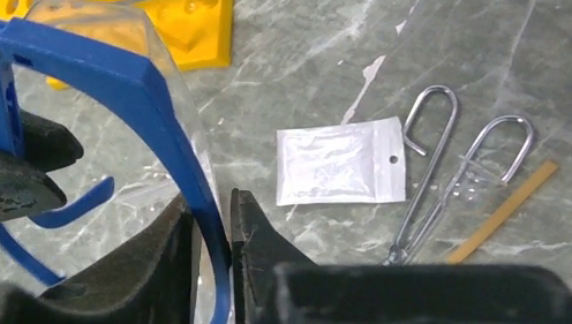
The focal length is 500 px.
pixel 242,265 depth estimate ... 8.9cm
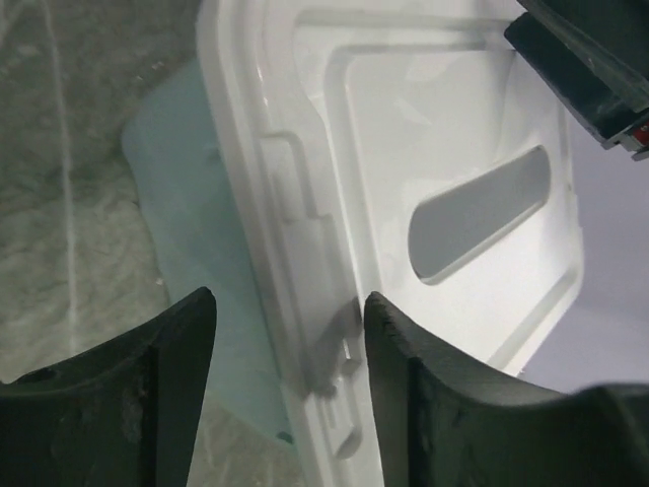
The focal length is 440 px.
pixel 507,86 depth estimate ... 23.7cm
